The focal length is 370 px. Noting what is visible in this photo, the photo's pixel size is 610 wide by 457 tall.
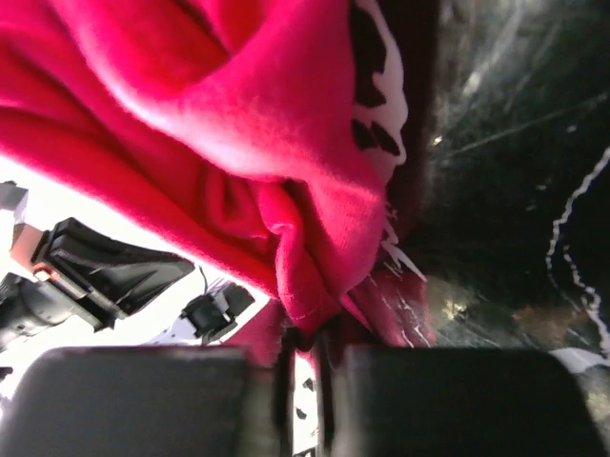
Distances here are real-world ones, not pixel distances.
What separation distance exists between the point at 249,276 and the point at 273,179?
2.9 centimetres

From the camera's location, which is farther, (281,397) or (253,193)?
(253,193)

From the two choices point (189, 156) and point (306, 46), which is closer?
point (306, 46)

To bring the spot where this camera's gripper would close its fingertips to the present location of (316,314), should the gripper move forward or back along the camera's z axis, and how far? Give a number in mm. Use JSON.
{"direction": "back", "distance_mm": 48}

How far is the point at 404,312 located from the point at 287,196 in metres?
0.051

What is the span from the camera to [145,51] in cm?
7.4

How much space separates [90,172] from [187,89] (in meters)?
0.033

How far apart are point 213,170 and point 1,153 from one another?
45 mm

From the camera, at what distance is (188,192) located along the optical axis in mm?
96

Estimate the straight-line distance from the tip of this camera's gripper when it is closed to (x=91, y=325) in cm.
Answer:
29.1

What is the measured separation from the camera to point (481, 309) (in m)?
0.072

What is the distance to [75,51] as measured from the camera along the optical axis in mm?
80

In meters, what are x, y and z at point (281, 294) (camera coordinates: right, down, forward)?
(-0.007, 0.016, 0.096)

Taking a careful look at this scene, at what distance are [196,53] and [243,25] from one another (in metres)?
0.012

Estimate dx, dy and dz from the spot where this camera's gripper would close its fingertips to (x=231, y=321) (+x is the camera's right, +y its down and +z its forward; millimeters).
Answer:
(-150, 155, 580)

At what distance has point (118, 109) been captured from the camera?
0.086 m

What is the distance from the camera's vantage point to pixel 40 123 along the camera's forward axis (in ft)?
0.273

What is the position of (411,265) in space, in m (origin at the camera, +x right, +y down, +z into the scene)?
(0.023, 0.007, 0.085)

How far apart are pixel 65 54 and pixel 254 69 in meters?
0.046

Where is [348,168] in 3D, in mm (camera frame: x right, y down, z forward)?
(8, -13, 76)

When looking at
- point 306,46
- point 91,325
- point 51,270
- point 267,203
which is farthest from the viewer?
point 91,325

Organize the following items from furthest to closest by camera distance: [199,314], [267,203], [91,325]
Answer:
[199,314]
[91,325]
[267,203]

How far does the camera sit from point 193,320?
0.689m

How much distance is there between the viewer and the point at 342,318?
0.322 ft

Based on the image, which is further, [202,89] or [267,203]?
[267,203]

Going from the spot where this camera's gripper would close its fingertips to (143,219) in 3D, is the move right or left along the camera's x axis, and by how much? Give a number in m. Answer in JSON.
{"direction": "left", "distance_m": 0.038}

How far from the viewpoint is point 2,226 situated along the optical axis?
0.286 meters
